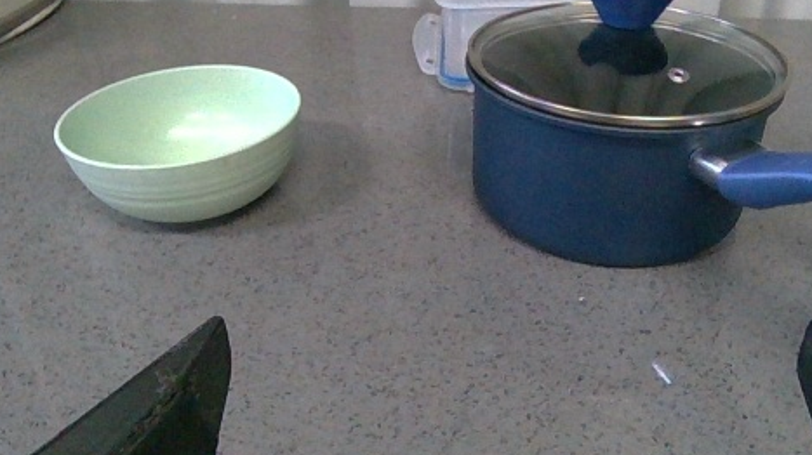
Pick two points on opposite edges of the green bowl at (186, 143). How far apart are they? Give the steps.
True span: about 12.4 cm
Edge pixels: (56, 143), (294, 143)
Span in the image = 294 - 56 = 238 px
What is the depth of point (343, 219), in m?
0.400
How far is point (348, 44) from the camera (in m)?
0.647
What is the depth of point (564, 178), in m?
0.336
